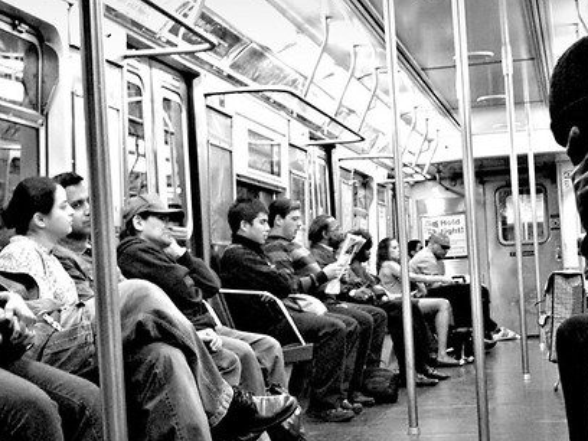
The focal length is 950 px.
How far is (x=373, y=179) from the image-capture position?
34.9ft

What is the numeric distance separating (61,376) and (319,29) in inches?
192

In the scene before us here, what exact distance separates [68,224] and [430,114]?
8.18 m

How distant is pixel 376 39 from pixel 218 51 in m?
1.78

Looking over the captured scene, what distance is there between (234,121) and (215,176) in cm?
53

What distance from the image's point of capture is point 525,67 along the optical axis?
29.5 ft

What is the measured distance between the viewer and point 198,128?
582 centimetres

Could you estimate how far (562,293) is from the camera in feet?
16.4

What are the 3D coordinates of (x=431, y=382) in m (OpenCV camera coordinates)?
(0.93, 1.10, 6.39)

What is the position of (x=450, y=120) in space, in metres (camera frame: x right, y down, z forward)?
(1.86, -1.20, 11.28)

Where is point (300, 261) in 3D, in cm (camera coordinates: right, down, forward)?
(4, 26, 618)

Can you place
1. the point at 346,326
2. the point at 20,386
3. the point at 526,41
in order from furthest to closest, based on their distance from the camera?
the point at 526,41
the point at 346,326
the point at 20,386

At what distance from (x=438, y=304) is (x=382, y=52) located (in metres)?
2.23

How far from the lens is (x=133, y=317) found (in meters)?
2.88

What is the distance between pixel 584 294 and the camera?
5166 mm

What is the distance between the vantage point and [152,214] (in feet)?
14.3

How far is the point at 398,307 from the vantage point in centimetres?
726

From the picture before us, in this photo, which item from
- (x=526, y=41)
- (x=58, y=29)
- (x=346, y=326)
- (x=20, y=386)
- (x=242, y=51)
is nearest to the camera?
(x=20, y=386)

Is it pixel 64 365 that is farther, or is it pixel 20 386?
pixel 64 365

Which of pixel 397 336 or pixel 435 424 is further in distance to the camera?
pixel 397 336

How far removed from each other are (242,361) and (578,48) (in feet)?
9.08

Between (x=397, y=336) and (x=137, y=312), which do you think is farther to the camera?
(x=397, y=336)

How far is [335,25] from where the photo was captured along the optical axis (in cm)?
703
